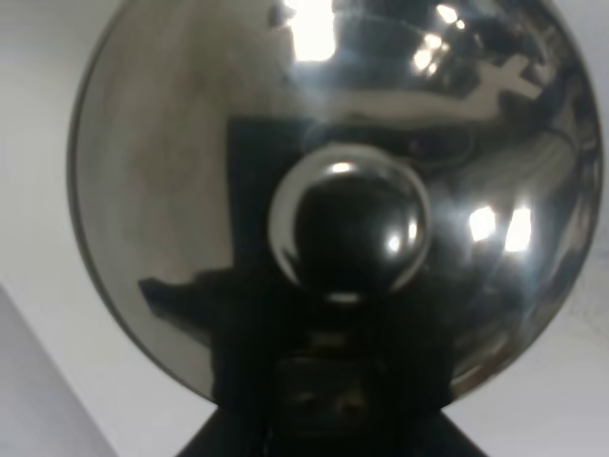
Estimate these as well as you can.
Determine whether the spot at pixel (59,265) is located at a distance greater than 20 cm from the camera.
Yes.
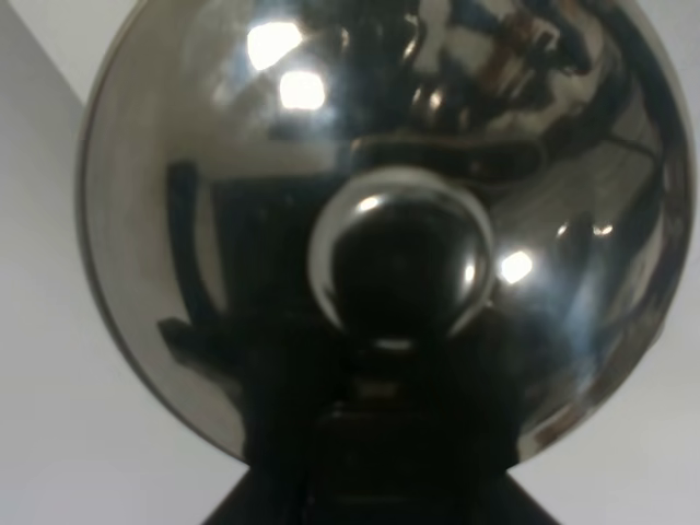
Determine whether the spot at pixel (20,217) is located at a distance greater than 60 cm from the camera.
No.
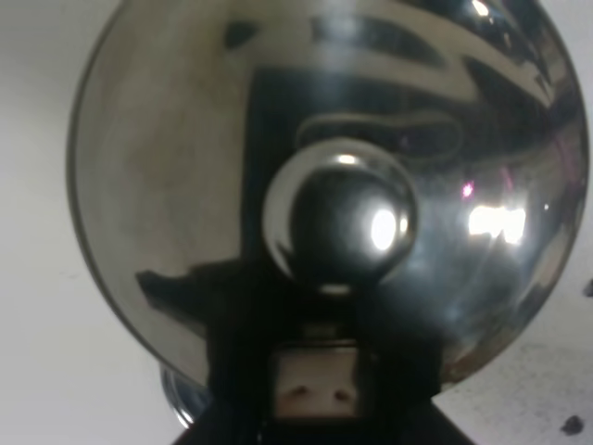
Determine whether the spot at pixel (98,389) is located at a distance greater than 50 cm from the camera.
No.
